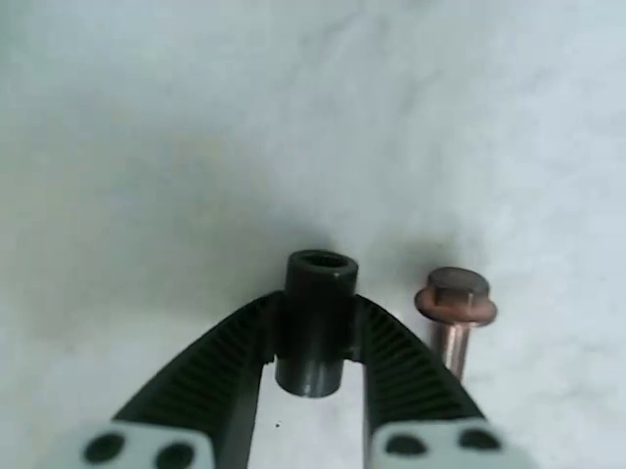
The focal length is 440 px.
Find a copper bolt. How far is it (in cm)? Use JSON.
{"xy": [455, 302], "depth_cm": 12.2}
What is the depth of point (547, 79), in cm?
12.1
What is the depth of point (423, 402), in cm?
8.8
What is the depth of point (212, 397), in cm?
8.9
